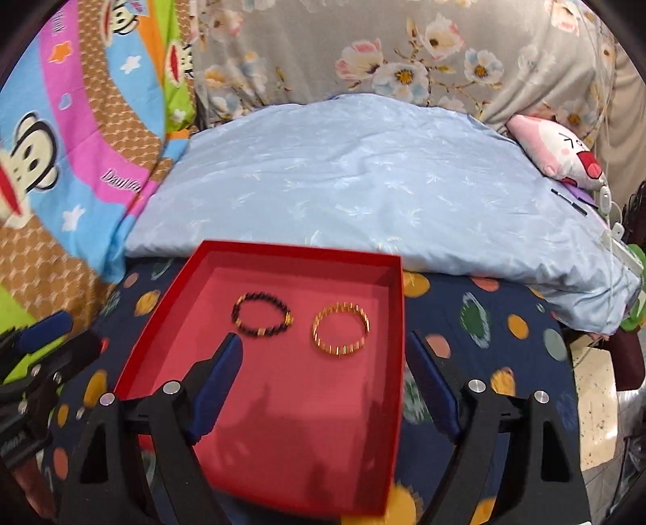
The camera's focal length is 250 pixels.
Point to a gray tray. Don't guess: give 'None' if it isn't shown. None
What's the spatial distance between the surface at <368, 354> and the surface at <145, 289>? Somewhere around 322 mm.
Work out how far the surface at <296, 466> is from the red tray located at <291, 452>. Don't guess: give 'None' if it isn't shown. I'd say 13 mm.
